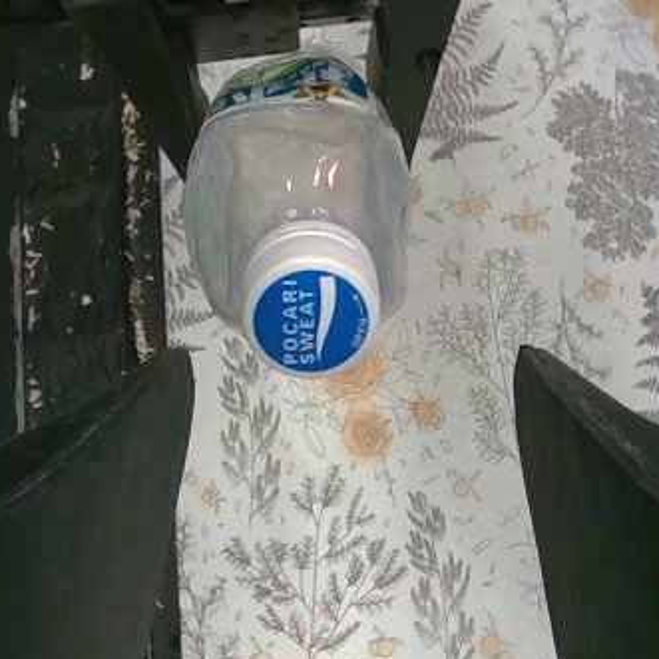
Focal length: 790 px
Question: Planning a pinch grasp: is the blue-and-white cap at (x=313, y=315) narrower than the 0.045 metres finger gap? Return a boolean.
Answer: true

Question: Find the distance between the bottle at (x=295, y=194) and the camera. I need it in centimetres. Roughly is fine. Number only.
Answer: 18

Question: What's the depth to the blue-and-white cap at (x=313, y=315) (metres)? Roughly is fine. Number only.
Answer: 0.16

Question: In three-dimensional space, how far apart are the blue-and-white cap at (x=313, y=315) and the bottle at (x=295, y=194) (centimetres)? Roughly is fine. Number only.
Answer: 3

